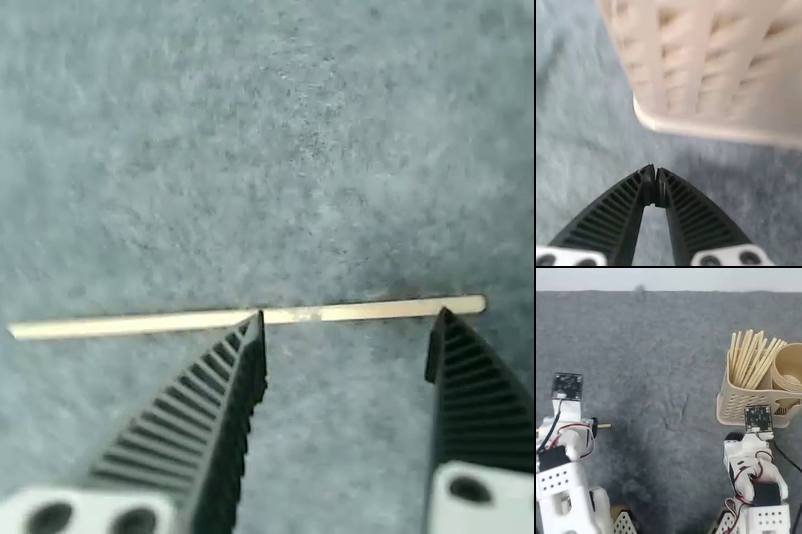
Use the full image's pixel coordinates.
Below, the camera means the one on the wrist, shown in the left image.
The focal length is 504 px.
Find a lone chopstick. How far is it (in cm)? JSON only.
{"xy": [129, 322], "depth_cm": 18.7}
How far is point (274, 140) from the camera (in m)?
0.182
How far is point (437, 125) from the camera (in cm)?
16.6
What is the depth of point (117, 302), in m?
0.192
